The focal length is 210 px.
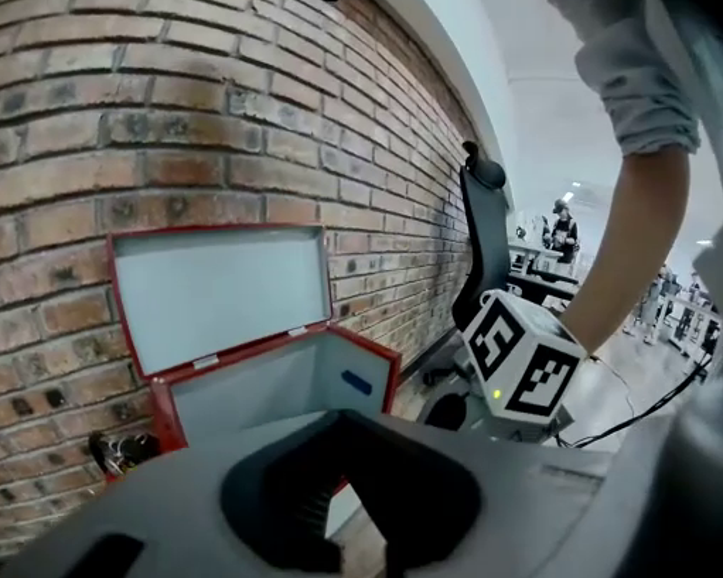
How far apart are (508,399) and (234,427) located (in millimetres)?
423

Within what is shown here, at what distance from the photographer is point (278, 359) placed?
36.2 cm

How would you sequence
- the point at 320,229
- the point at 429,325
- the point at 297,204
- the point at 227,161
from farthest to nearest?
1. the point at 429,325
2. the point at 320,229
3. the point at 297,204
4. the point at 227,161

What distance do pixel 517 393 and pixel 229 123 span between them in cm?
47.1

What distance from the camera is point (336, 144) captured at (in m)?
0.43

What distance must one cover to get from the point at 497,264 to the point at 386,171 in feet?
2.15

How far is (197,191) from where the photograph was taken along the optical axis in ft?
0.81

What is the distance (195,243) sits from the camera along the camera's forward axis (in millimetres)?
258

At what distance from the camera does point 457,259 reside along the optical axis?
1299mm

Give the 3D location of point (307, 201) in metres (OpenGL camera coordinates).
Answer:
(-0.104, 0.177, -0.405)

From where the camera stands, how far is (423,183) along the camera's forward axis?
2.507ft

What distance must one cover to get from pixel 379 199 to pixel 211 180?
0.43 m

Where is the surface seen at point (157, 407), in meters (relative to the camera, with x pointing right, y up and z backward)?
(-0.226, -0.131, -0.153)

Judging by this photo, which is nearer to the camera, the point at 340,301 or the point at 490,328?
the point at 490,328

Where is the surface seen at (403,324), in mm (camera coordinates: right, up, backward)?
(180, -147, -889)

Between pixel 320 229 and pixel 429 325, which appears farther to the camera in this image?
pixel 429 325

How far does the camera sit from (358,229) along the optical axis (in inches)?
21.30

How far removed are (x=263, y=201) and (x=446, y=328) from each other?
145.7cm

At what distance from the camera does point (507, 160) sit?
5.407 feet

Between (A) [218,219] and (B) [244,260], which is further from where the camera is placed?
(B) [244,260]

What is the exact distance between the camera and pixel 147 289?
204 mm

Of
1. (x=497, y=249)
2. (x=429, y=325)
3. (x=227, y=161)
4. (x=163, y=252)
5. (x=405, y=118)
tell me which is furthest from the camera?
(x=429, y=325)

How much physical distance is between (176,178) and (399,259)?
2.120ft
